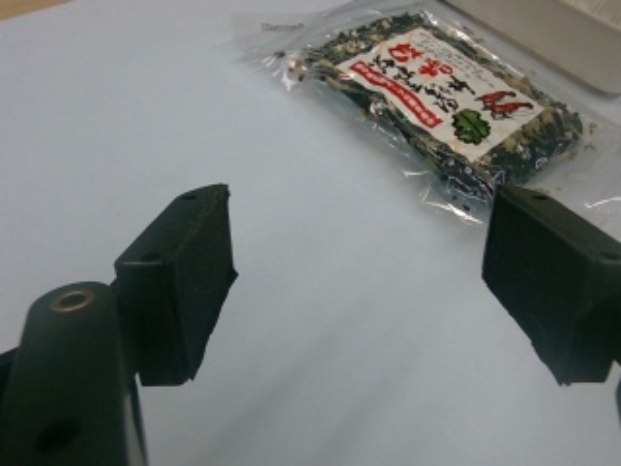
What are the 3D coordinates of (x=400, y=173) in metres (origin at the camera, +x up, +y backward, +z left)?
(0.037, -0.261, -0.057)

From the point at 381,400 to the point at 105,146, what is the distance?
0.680ft

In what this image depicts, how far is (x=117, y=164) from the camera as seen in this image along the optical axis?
246 millimetres

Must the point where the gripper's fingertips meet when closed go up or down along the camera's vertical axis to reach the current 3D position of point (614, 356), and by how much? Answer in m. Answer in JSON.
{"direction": "down", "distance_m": 0.027}

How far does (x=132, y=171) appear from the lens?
243 millimetres

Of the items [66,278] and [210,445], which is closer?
[210,445]

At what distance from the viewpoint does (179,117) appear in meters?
0.272

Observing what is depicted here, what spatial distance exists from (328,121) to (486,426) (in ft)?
0.657

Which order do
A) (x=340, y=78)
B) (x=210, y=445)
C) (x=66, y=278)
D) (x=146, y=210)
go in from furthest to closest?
(x=340, y=78), (x=146, y=210), (x=66, y=278), (x=210, y=445)

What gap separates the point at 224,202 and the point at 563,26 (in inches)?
13.69

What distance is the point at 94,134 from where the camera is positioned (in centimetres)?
25.7

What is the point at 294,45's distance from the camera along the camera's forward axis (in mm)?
308

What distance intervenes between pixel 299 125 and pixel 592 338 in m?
0.230

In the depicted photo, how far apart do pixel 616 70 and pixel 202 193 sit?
1.169ft

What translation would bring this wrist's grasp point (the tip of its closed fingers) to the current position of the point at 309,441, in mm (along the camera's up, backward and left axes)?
(-90, -64, 11)

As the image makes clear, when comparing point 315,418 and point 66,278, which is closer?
point 315,418

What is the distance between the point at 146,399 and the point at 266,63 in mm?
226

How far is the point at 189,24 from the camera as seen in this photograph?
0.331 m

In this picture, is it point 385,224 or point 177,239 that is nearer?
point 177,239

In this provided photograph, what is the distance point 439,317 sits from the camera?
20.8cm

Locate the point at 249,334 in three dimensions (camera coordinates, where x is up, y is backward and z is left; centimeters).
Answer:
(-4.7, -19.5, 2.8)

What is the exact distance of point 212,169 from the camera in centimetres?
25.0

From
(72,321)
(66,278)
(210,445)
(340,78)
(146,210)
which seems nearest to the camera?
(72,321)

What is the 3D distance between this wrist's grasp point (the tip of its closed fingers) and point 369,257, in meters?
0.121

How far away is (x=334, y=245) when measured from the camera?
227mm

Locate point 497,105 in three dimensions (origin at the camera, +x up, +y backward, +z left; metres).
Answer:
(0.089, -0.287, -0.131)

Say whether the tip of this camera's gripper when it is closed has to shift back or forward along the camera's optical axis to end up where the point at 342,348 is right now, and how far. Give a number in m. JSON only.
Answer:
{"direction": "forward", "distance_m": 0.088}
